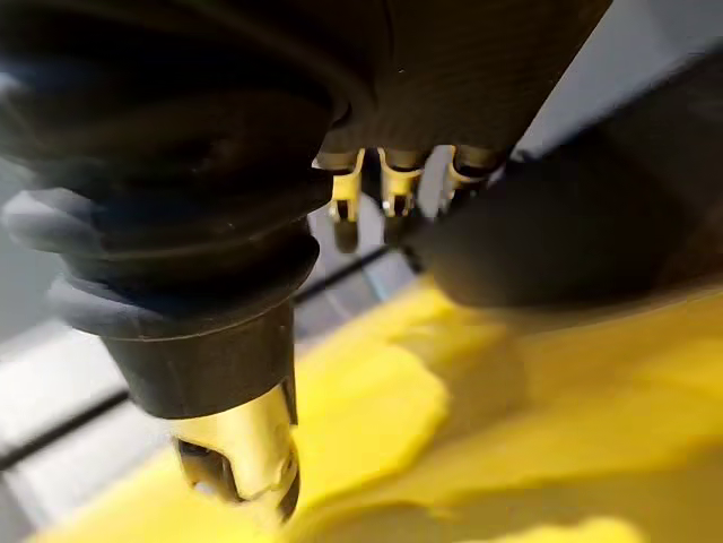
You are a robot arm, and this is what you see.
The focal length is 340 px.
What's the depth of the surface at (501, 120) in this frame, in millimeters? Answer in JSON.
=> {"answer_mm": 80}
Along the viewing direction, how far away is the surface at (438, 508), in millimeters? Answer in JSON.
=> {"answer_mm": 105}
Camera-to-surface at (512, 92) range, in millimeters? Answer in JSON.
=> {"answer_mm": 70}
In three-dimensional space, how far apart are the surface at (165, 397) and the surface at (438, 508), in millimeters? Answer in JSON.
=> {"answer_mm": 87}
What's the length of the vector from the surface at (704, 516) to the surface at (512, 92), in millimeters? Answer in JSON.
=> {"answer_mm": 95}
